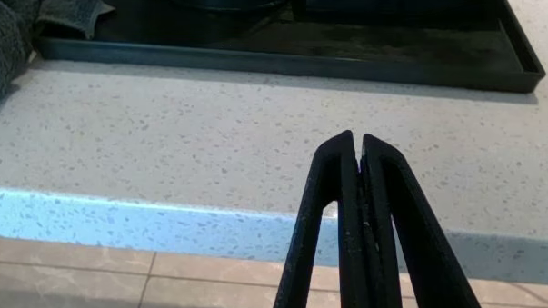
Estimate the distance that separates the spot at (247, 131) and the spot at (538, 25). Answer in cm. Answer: That's roughly 29.3 cm.
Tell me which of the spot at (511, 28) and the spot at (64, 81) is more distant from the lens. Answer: The spot at (511, 28) lies farther out.
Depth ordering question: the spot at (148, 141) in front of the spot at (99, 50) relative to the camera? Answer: Yes
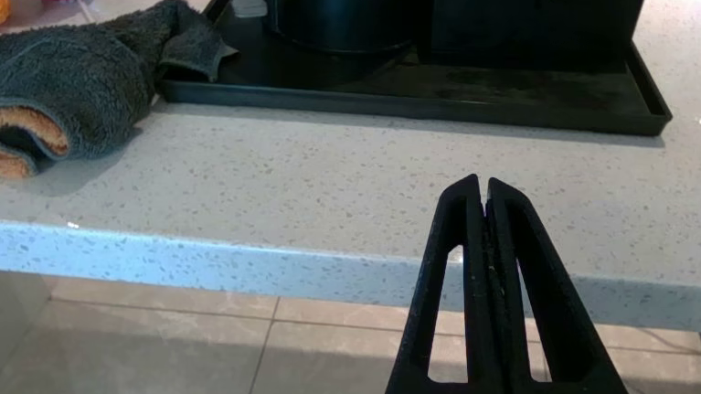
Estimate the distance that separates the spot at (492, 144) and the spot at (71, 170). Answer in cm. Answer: That's roughly 25.5 cm.
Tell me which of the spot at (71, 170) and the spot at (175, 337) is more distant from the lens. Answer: The spot at (175, 337) lies farther out.
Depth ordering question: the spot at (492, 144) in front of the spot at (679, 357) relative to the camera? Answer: Yes
